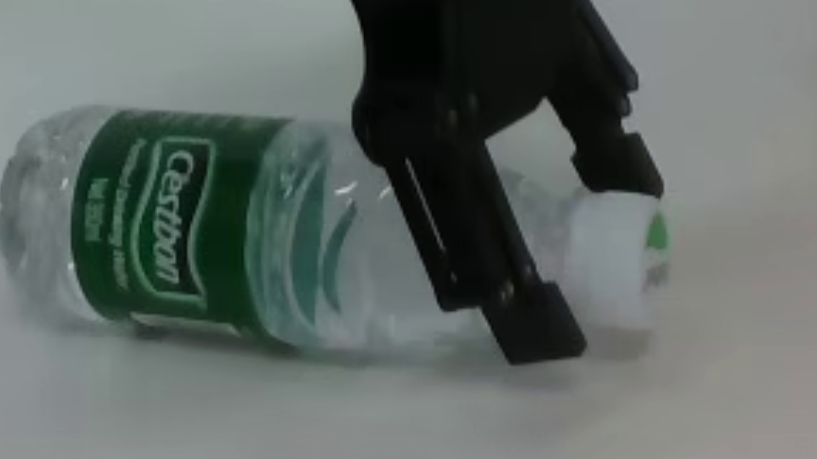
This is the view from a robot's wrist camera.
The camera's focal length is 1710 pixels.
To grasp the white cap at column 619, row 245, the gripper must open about 2.4 cm.
